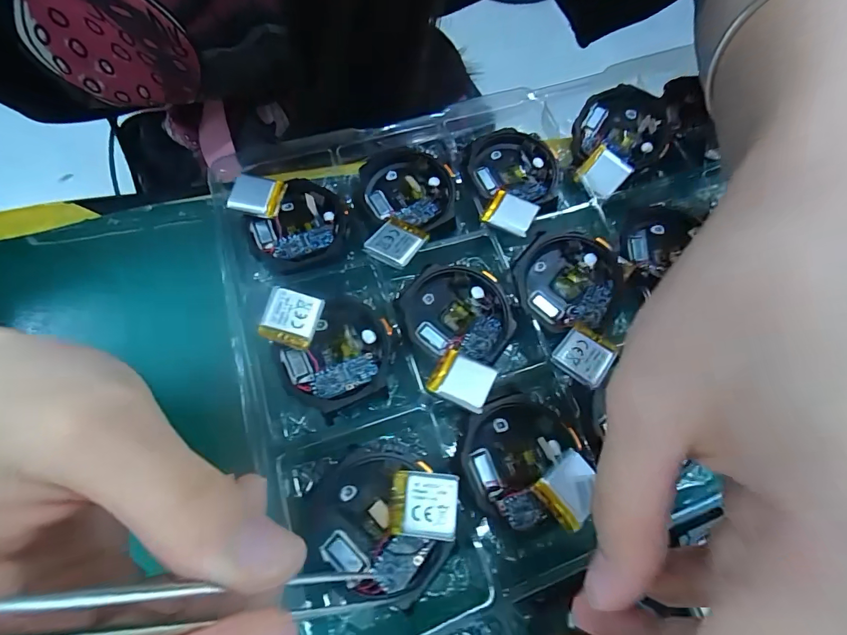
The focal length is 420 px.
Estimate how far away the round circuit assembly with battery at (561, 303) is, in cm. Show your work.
Opposite edges: (576, 231), (577, 381)
True size ~ 6.8 cm
Size in the image = sqrt((577 - 576)**2 + (381 - 231)**2) = 150 px
Depth = focal length * true size / size in the image = 420 * 6.8 / 150 = 19.0 cm
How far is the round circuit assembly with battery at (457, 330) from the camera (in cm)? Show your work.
Opposite edges: (463, 265), (464, 409)
True size ~ 6.2 cm
Size in the image = sqrt((464 - 463)**2 + (409 - 265)**2) = 144 px
Depth = focal length * true size / size in the image = 420 * 6.2 / 144 = 18.1 cm
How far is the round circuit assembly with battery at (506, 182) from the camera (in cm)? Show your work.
Opposite edges: (511, 128), (511, 234)
True size ~ 5.5 cm
Size in the image = 234 - 128 = 106 px
Depth = focal length * true size / size in the image = 420 * 5.5 / 106 = 21.8 cm
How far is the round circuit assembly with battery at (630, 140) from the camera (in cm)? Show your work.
Opposite edges: (619, 84), (618, 190)
True size ~ 5.8 cm
Size in the image = sqrt((619 - 618)**2 + (190 - 84)**2) = 106 px
Depth = focal length * true size / size in the image = 420 * 5.8 / 106 = 23.0 cm
